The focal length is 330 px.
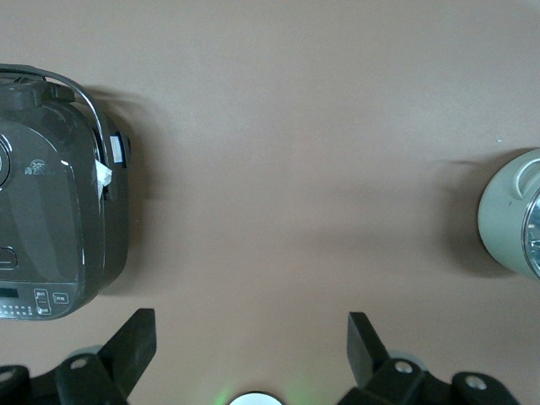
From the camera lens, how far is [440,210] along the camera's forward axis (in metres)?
0.65

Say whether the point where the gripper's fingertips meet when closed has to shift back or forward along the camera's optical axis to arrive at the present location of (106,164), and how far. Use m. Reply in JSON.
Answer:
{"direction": "forward", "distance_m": 0.331}

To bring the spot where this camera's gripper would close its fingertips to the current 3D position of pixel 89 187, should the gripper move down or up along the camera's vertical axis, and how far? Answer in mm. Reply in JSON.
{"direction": "up", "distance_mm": 89}

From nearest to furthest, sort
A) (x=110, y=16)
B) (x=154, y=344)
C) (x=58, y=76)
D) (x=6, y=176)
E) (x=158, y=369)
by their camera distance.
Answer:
(x=154, y=344) → (x=6, y=176) → (x=58, y=76) → (x=110, y=16) → (x=158, y=369)

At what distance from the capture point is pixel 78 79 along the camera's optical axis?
0.61 meters

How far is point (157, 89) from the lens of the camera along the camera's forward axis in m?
0.61

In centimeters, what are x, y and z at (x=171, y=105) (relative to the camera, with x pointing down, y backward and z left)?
(-19.2, -62.0, 19.2)

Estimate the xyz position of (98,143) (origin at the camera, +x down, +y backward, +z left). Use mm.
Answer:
(-95, -493, 265)

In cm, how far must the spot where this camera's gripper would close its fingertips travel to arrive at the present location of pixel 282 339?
59.0

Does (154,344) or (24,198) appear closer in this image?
(154,344)

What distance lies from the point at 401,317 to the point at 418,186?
0.28 metres

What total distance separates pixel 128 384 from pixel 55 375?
2.9cm

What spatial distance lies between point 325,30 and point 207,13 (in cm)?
21.6

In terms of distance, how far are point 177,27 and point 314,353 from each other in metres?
0.71

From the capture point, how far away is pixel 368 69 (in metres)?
0.61

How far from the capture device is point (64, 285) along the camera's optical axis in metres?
0.49

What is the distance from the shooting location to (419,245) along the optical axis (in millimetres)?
665

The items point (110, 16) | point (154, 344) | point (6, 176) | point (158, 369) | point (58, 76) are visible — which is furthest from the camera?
point (158, 369)

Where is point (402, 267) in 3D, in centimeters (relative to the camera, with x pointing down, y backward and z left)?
(12.6, -67.5, -26.8)

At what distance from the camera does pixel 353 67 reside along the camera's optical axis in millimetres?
605

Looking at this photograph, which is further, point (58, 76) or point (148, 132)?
point (148, 132)

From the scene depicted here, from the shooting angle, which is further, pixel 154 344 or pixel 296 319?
pixel 296 319

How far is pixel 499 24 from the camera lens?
0.59 meters

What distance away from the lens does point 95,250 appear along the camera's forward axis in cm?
49.9

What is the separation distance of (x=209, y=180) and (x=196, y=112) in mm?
133

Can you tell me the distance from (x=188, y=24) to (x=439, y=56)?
1.528 feet

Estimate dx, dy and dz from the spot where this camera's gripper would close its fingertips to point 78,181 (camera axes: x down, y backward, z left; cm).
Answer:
(-9.7, -29.3, 26.3)
